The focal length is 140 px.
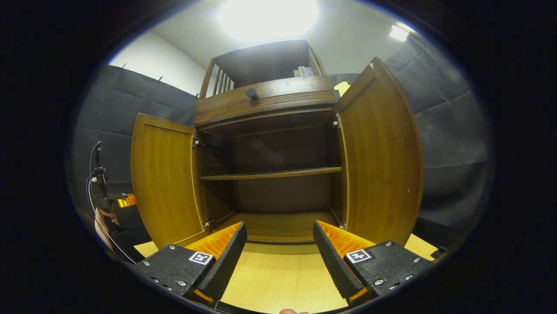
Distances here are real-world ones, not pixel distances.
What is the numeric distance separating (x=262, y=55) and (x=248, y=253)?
3.917 feet

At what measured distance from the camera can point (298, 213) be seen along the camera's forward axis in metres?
0.736

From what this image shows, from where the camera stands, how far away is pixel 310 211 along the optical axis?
0.734 m

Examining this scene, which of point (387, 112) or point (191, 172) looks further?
point (191, 172)

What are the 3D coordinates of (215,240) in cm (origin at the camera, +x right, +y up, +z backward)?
(-5.8, -8.2, -9.7)

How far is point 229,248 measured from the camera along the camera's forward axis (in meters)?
0.088

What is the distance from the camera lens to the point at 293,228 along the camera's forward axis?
0.539m

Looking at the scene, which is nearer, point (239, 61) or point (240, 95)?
point (240, 95)

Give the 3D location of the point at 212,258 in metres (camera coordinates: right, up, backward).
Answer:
(-0.044, -0.074, -0.063)

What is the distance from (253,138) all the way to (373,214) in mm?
717

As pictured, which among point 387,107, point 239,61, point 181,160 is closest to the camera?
point 387,107

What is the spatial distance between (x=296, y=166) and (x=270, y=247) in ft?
1.584

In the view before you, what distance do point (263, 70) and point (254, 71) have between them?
0.214ft

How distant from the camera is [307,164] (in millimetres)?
742

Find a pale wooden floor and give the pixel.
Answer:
(279,275)

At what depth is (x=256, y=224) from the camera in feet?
2.013

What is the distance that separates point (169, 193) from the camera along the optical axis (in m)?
0.358

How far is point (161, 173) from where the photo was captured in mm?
333
